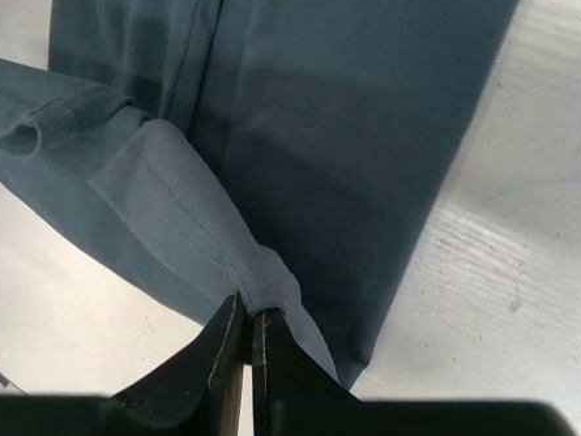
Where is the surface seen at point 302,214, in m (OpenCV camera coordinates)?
(0.006, -0.001, 0.255)

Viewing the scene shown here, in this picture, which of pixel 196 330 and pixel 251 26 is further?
pixel 196 330

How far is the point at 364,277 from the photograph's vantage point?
24.7 centimetres

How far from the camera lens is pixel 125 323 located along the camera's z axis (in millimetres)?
349

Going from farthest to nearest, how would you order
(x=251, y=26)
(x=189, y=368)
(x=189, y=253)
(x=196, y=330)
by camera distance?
(x=196, y=330)
(x=251, y=26)
(x=189, y=253)
(x=189, y=368)

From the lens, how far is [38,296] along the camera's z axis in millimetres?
396

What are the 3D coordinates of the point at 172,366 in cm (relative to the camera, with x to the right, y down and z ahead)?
(-2.1, 2.6, 8.9)

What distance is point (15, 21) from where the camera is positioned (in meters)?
0.33

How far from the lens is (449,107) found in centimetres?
20.9

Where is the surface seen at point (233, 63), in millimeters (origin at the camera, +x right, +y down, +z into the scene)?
(-28, -74, 251)

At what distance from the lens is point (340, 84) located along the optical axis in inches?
8.94

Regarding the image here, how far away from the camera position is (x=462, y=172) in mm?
217

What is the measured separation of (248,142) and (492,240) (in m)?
0.12

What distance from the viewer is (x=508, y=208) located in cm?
21.2

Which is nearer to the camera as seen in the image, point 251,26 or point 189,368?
point 189,368

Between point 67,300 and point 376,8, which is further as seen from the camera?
point 67,300

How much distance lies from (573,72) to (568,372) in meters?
0.12

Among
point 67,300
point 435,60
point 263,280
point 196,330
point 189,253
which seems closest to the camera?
point 263,280

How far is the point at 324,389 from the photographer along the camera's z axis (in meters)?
0.08

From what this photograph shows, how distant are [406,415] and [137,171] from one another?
6.71 inches

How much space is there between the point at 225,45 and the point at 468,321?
173 mm

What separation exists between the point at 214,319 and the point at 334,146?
136 millimetres

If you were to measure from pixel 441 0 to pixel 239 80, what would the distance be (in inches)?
3.83
